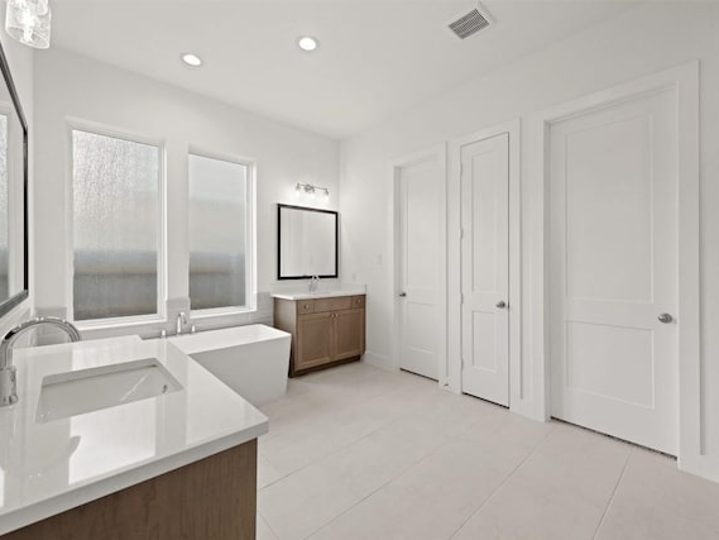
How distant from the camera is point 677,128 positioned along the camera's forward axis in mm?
2124

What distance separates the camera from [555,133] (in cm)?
271

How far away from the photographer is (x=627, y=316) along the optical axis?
7.83 ft

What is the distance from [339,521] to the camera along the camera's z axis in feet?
5.50

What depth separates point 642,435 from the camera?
7.62 ft

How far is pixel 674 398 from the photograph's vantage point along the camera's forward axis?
220 cm

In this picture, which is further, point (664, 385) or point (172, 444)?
point (664, 385)

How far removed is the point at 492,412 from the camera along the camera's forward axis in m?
2.89

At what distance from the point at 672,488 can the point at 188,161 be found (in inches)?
172

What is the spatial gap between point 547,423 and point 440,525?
4.89 feet

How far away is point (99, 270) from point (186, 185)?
1.06 m

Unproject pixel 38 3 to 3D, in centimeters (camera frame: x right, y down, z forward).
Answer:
(-109, -90, 120)

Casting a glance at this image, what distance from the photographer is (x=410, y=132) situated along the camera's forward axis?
3.75 m

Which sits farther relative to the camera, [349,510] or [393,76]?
[393,76]

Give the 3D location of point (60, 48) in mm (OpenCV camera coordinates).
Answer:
(-2330, -1720, 2757)

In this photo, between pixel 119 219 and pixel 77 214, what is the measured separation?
0.29 meters

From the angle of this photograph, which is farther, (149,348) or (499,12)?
(499,12)

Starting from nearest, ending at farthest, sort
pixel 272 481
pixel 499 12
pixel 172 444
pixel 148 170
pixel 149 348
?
1. pixel 172 444
2. pixel 149 348
3. pixel 272 481
4. pixel 499 12
5. pixel 148 170

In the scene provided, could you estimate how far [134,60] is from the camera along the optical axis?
2.92 metres

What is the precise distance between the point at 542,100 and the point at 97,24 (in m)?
3.29

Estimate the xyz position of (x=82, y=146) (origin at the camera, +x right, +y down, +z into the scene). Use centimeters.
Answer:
(-232, -104, 297)

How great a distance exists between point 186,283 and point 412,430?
247cm

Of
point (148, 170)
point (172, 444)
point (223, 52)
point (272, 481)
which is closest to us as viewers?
point (172, 444)
